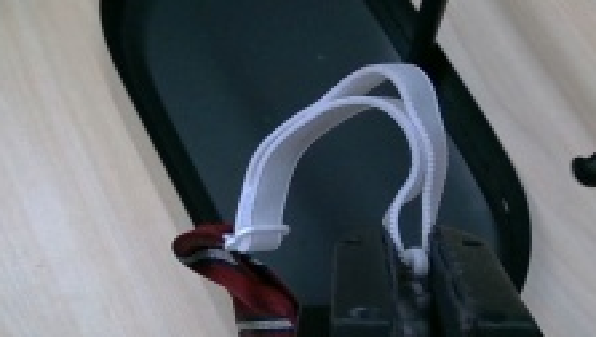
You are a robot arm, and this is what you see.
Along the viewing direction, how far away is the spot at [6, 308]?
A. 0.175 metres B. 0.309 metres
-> B
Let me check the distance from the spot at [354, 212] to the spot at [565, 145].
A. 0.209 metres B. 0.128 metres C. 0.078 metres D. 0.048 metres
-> B
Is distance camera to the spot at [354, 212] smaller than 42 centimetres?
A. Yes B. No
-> A
